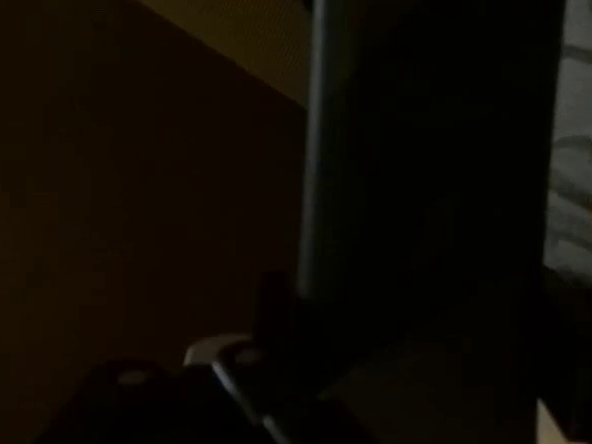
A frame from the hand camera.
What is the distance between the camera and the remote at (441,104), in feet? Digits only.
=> 0.4
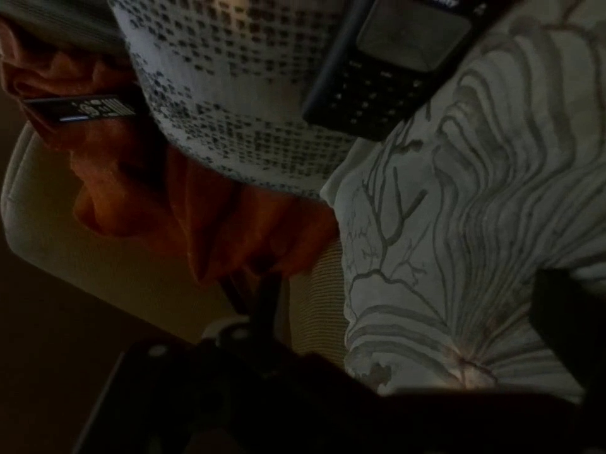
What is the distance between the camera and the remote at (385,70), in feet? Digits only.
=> 0.7
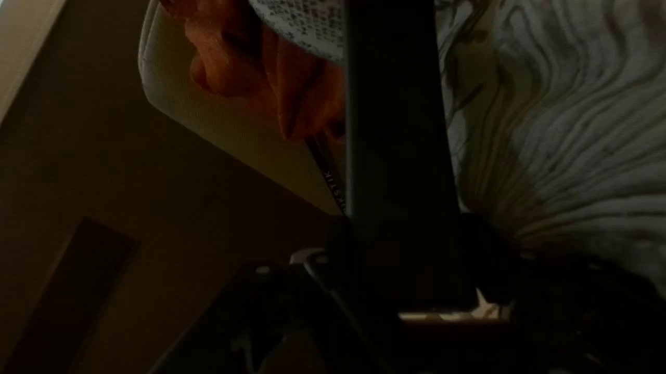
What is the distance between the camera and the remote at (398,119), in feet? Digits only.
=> 0.5
